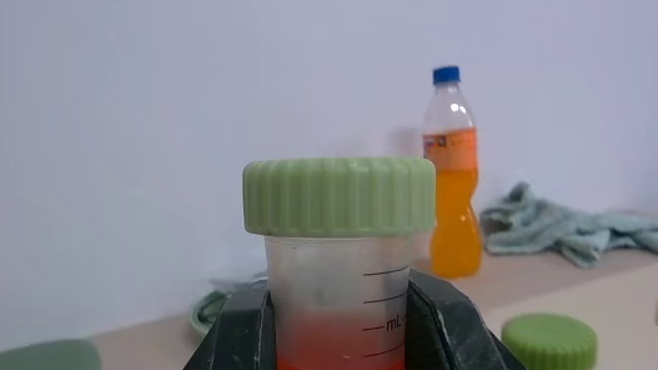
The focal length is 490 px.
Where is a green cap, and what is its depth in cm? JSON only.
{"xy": [347, 196], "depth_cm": 7.5}
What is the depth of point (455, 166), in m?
0.57
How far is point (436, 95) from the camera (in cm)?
57.8
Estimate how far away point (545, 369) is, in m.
0.18
